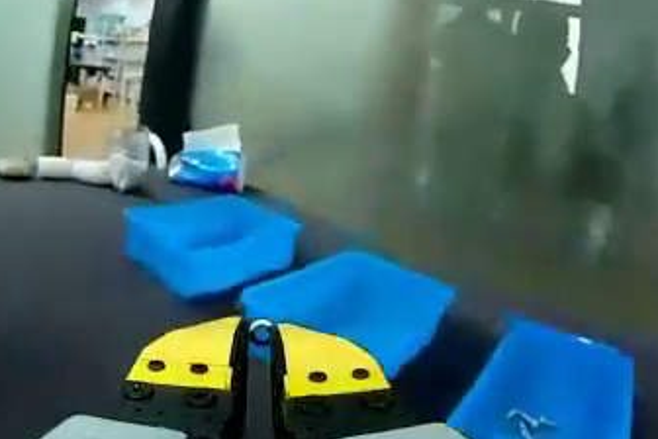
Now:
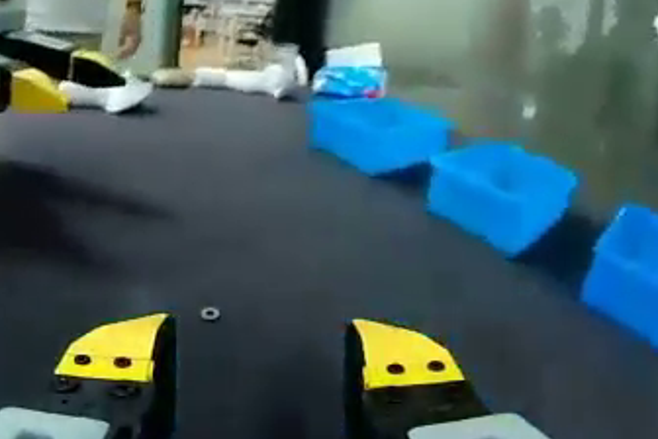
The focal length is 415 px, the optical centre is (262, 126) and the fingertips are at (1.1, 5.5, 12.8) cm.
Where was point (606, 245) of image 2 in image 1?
[485, 392]
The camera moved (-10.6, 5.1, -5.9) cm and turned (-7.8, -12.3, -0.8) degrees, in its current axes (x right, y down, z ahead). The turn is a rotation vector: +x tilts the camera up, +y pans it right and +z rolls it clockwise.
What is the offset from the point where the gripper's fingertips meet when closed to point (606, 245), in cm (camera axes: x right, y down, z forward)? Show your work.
In image 1: (485, 392)
Lens distortion: too large to triangulate
Estimated depth ≈ 21.8 cm
Right of the camera ≈ 25.4 cm
Down from the camera ≈ 8.8 cm
Offset = (right, down, depth) − fingertips = (25.4, 8.8, 21.8) − (1.1, 5.5, 12.8) = (24.3, 3.3, 9.0) cm
Between the fingers? no
